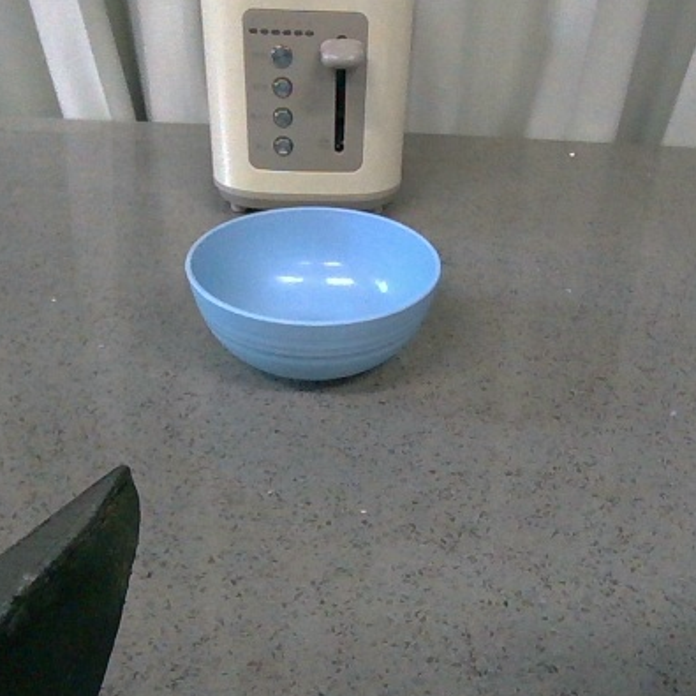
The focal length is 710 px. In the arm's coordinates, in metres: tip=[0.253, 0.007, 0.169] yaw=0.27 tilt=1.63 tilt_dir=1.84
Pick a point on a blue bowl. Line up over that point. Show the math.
Blue bowl: pixel (312, 289)
Where the gripper would land: below the image
Offset right in the image: about -0.035 m
Offset up in the image: about 0.335 m
Image right, in the arm's axes = (cos(yaw), sin(yaw)) = (cos(0.27), sin(0.27)) = (0.964, 0.267)
Image up, in the arm's axes = (-sin(yaw), cos(yaw)) = (-0.267, 0.964)
Move = offset right * image right + offset up * image up = -0.035 * (0.964, 0.267) + 0.335 * (-0.267, 0.964) = (-0.123, 0.314) m
New position = tip + move = (0.253, 0.007) + (-0.123, 0.314) = (0.130, 0.321) m
Length of the move = sqrt((-0.123)^2 + 0.314^2) = 0.337 m
Lined up already (within 0.02 m)? 0.337 >= 0.02, so no
